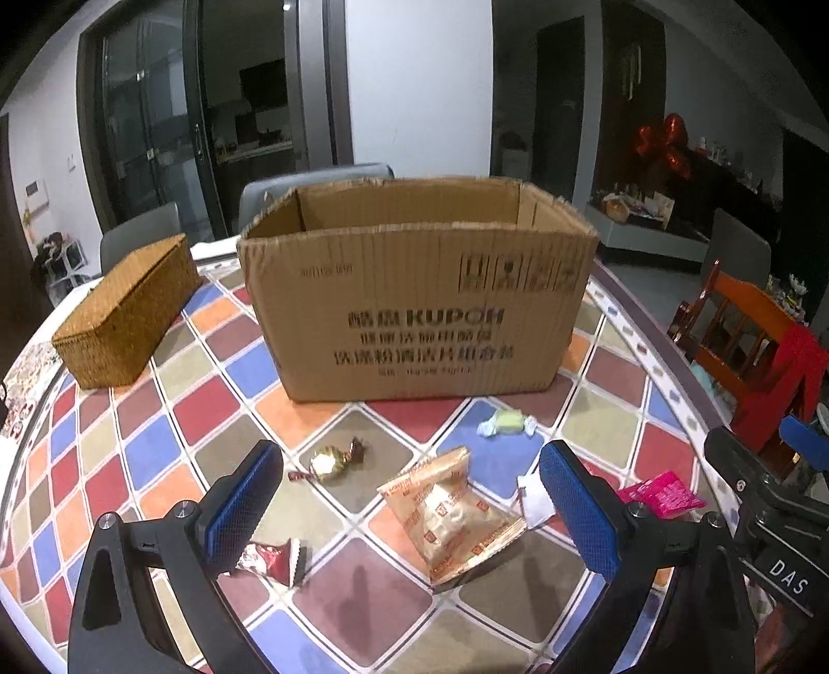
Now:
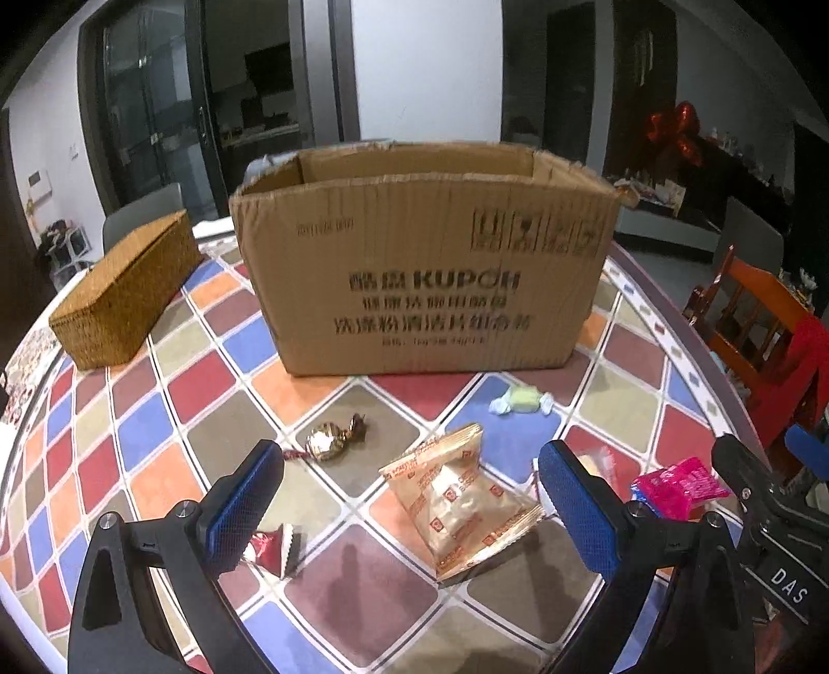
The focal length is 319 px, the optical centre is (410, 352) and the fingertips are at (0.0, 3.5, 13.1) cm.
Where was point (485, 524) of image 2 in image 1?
[473, 536]
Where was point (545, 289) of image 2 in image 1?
[527, 322]
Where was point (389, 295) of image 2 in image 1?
[384, 331]
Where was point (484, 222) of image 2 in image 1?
[470, 265]
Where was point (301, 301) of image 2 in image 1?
[303, 336]
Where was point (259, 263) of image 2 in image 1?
[264, 301]
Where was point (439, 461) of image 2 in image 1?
[431, 480]
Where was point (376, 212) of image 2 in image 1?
[373, 258]
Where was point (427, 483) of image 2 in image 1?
[420, 500]
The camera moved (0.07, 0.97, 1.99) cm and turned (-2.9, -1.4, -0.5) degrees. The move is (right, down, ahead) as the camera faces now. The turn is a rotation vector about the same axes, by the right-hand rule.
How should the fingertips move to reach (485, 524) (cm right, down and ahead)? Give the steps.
Match in image 1: (473, 536)
Lens distortion: too large to triangulate
Estimated depth: about 13.7 cm
Right of the camera: about 3.7 cm
Down from the camera: about 8.4 cm
From the fingertips = (right, down, depth) - fingertips = (3.7, 8.4, 13.7) - (0.0, 3.5, 13.1) = (3.7, 4.9, 0.6) cm
If I closed now, would that point be between the fingertips? no
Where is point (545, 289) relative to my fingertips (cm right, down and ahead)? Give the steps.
Match in image 1: (527, 322)
Lens distortion: too large to triangulate
Estimated depth: about 18.3 cm
Right of the camera: about 8.4 cm
Down from the camera: about -3.9 cm
From the fingertips = (right, down, depth) - fingertips = (8.4, -3.9, 18.3) - (0.0, 3.5, 13.1) = (8.4, -7.4, 5.2) cm
If I closed now, would that point be between the fingertips? no
